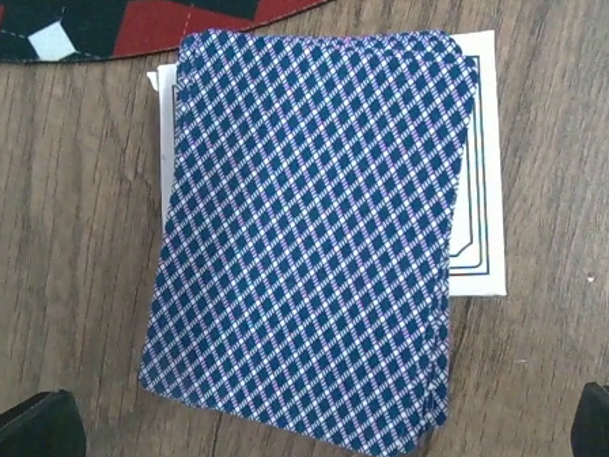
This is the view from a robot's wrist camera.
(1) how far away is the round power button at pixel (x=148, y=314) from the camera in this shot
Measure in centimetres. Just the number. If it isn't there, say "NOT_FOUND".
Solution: NOT_FOUND
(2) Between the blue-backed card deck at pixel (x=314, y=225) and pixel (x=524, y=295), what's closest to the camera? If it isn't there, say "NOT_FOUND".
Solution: blue-backed card deck at pixel (x=314, y=225)
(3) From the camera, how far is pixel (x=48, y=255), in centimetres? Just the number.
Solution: 17.5
